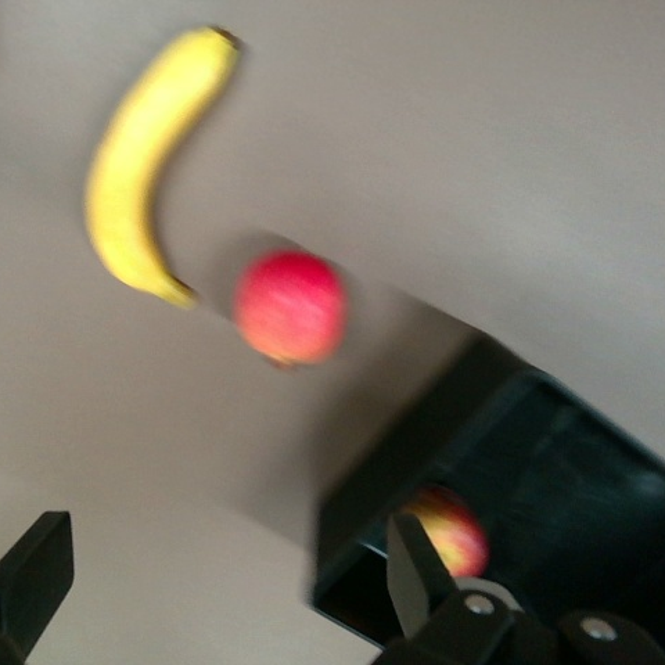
What would you say the width of the round fruit is?
Options: 2.5 cm | 13.5 cm | 4.3 cm | 7.7 cm
7.7 cm
Tell me how far it is between the banana at [142, 168] and the box at [592, 470].
Options: 25.0 cm | 77.0 cm | 135.1 cm | 43.9 cm
43.9 cm
distance camera the banana
Options: 19.8 cm | 118.4 cm | 65.3 cm | 36.0 cm
36.0 cm
